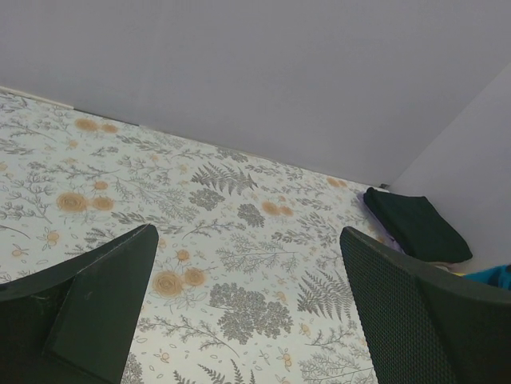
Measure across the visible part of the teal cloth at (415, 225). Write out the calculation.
Physical span ≈ 22.3 cm
Edge pixels: (385, 192), (450, 262)
Apparent span = √((450 − 385)² + (262 − 192)²) = 96 px
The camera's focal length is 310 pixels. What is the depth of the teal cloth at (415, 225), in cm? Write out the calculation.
Distance from the camera = focal length × physical span ÷ apparent span = 310 × 22.3 ÷ 96 = 72.0 cm
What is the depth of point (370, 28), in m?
0.650
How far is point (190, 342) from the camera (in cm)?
37.5
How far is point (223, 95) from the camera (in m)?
0.683
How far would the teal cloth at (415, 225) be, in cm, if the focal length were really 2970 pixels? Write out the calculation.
Distance from the camera = focal length × physical span ÷ apparent span = 2970 × 22.3 ÷ 96 = 689.9 cm
